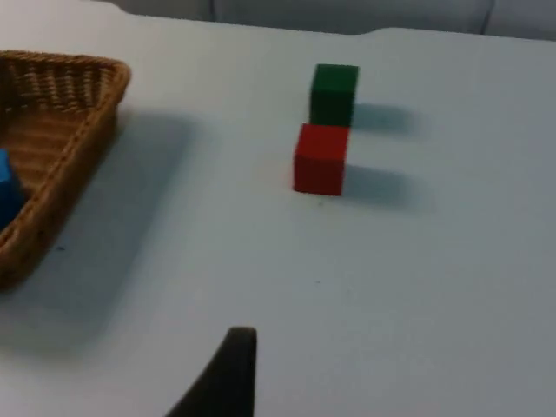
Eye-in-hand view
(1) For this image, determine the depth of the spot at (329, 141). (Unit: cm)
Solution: 51.4cm
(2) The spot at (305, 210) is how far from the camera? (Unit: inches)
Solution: 20.6in
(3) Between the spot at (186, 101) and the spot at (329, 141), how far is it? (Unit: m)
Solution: 0.225m
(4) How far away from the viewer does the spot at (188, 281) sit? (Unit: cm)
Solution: 47.0cm
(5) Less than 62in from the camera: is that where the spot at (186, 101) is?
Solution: yes
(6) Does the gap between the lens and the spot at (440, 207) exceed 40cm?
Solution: yes
